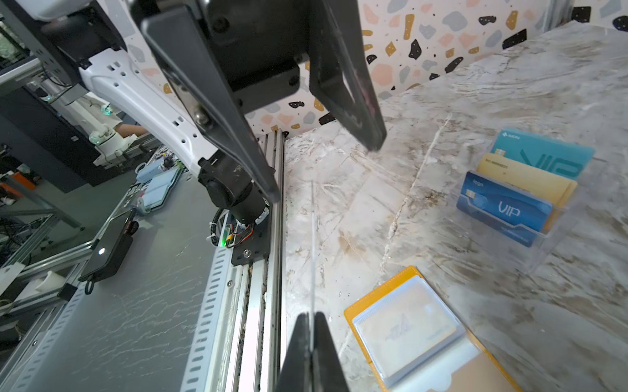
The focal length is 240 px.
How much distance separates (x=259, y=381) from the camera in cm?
29.3

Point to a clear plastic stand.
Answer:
(552, 244)

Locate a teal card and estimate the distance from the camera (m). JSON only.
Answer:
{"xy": [552, 154], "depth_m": 0.270}

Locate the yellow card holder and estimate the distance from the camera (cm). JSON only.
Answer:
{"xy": [411, 325], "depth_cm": 25.9}

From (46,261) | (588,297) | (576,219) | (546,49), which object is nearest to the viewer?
(588,297)

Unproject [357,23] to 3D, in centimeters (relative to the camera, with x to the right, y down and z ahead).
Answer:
(2.0, -7.4, 10.7)

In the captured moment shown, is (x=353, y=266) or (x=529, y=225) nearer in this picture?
(x=529, y=225)

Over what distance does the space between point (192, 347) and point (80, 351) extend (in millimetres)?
246

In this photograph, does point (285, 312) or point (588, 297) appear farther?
point (285, 312)

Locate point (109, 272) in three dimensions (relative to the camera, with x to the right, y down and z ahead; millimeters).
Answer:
(-442, 154, 517)

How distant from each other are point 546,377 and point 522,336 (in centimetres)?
3.0

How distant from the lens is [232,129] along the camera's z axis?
9.3 centimetres

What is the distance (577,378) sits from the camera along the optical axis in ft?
0.674

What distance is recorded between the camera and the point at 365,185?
433mm

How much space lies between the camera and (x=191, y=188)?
653 mm

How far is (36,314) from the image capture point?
53.3 cm

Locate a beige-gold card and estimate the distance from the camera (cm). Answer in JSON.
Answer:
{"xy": [522, 178], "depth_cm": 27.8}

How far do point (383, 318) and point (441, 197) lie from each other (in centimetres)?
18.9

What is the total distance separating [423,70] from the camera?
2.075ft

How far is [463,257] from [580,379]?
12.2cm

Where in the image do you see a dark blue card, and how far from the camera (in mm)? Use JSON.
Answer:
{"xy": [504, 206], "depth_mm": 280}

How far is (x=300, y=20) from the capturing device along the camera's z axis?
0.127m
